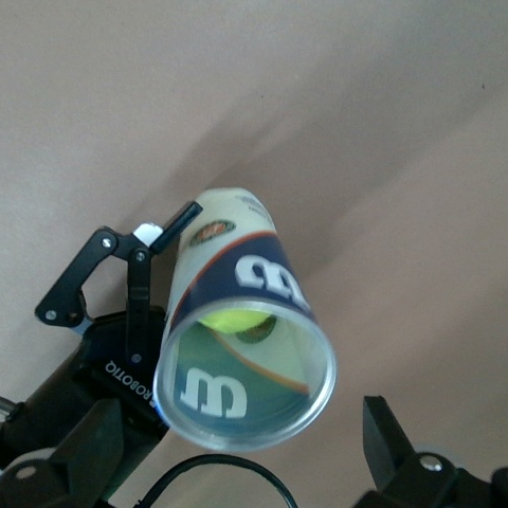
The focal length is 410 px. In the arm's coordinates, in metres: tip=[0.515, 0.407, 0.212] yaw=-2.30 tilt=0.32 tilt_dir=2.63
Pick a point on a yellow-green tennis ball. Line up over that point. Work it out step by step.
Yellow-green tennis ball: pixel (227, 322)
Spot straight below the gripper: (241, 347)
Error right in the image ≈ -0.007 m
Error up in the image ≈ 0.010 m
Image right, in the arm's axes = (cos(yaw), sin(yaw)) = (cos(-2.30), sin(-2.30)) = (-0.666, -0.746)
Image up, in the arm's axes = (-sin(yaw), cos(yaw)) = (0.746, -0.666)
Move = error right × image right + error up × image up = -0.007 × (-0.666, -0.746) + 0.010 × (0.746, -0.666) = (0.012, -0.001) m
Target = tip + move = (0.515, 0.407) + (0.012, -0.001) = (0.527, 0.406) m
Distance to move = √(0.012² + (-0.001)²) = 0.012 m
Already lined up (within 0.02 m)? 0.012 < 0.02, so yes
